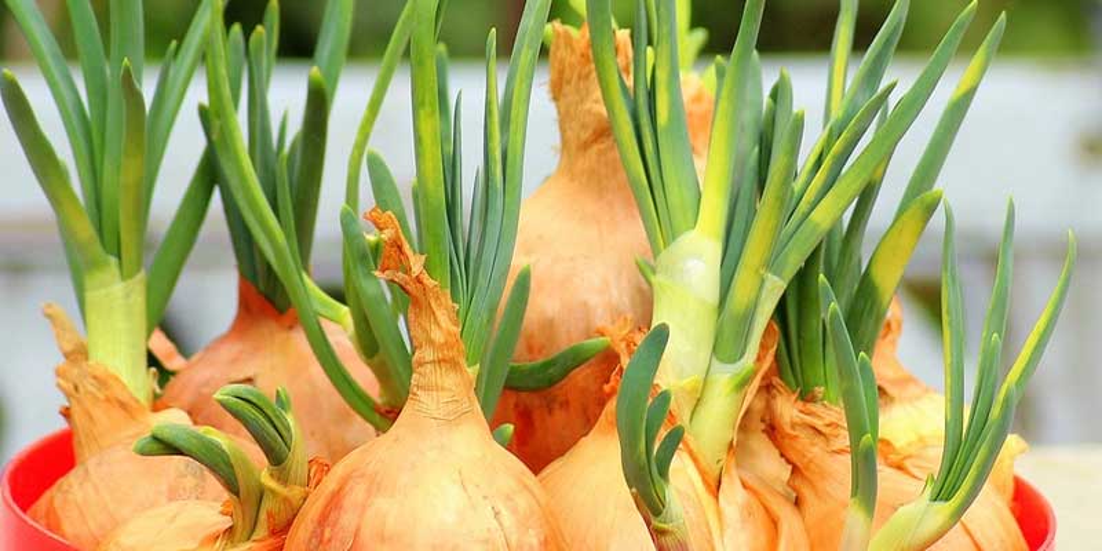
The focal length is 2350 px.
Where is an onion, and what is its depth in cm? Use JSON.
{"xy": [588, 255], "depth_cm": 53.0}
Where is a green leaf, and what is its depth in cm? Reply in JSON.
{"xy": [955, 356], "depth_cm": 47.1}
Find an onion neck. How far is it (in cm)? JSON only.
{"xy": [426, 329], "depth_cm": 46.2}
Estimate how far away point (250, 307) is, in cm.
57.1
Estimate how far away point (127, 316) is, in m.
0.55
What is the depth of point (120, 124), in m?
0.54
